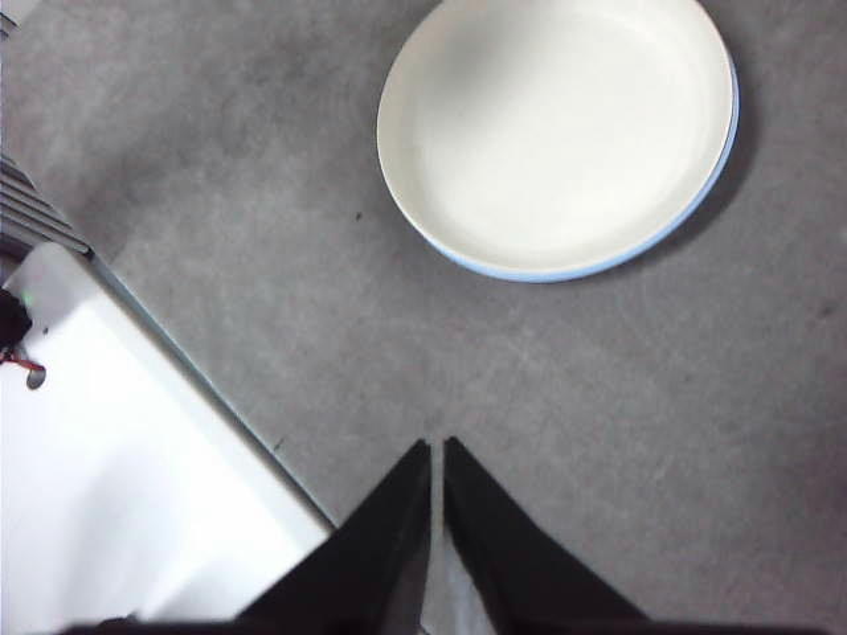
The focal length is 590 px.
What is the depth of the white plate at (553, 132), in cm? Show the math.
Real size ~ 20.5 cm
Edge pixels: (377, 140), (732, 140)
Apparent size = 732 - 377 = 355 px
Distance = focal length * real size / apparent size = 590 * 20.5 / 355 = 34.1 cm
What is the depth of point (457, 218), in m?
0.371
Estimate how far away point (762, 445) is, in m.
0.287
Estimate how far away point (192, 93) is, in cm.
49.7
